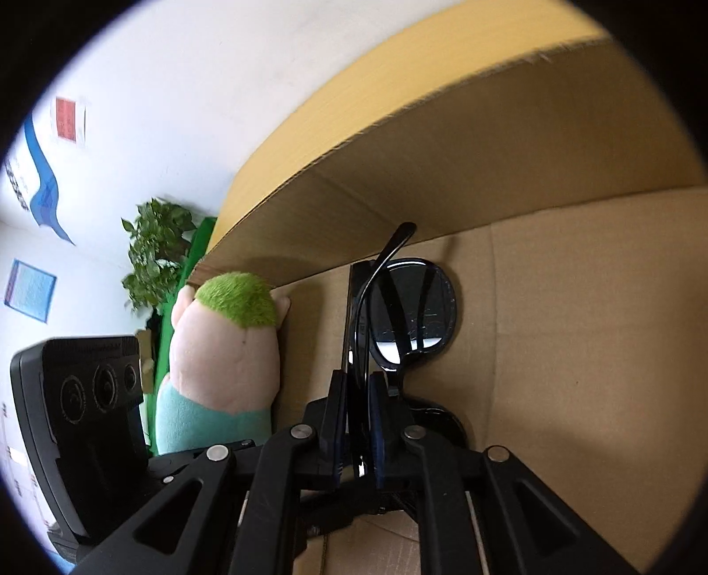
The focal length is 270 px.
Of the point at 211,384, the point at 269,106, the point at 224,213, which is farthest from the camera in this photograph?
the point at 224,213

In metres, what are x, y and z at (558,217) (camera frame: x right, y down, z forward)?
(0.090, -0.038, 0.093)

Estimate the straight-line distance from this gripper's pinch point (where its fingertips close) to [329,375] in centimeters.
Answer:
3.9

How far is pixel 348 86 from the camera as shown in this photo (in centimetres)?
34.1

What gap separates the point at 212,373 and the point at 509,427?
15.9 cm

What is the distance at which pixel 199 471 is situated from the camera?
55 mm

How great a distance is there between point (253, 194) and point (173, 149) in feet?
1.634

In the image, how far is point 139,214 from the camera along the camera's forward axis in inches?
36.67

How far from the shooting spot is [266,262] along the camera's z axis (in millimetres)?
192

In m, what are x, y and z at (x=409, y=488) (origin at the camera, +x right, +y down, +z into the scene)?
(0.014, 0.050, 0.060)

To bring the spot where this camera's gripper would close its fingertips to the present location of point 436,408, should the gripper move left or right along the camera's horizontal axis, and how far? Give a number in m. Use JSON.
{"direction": "right", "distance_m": 0.034}

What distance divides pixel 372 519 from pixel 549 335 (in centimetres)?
12.9

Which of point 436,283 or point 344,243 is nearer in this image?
point 436,283

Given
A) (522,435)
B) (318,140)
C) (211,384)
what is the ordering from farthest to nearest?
(318,140)
(211,384)
(522,435)

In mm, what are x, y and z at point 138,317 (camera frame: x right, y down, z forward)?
(-1791, 115, 1699)

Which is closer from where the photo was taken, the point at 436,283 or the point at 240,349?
the point at 436,283

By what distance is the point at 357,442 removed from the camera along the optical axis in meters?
0.100

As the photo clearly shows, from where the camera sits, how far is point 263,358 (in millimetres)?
169

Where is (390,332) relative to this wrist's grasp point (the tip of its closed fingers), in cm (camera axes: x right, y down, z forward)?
(1.5, -2.3, -0.2)

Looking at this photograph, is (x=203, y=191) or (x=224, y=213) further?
(x=203, y=191)

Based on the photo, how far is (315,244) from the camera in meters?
0.163

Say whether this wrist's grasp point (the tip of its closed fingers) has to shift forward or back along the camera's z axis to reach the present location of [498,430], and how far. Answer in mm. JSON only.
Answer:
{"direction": "back", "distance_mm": 39}

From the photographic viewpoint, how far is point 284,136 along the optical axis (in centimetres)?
48.2

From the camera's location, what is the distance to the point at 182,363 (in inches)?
5.50

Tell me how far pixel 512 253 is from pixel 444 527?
108 mm

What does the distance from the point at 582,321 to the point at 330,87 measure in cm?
56.0

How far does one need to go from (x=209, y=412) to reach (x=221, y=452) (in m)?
0.094
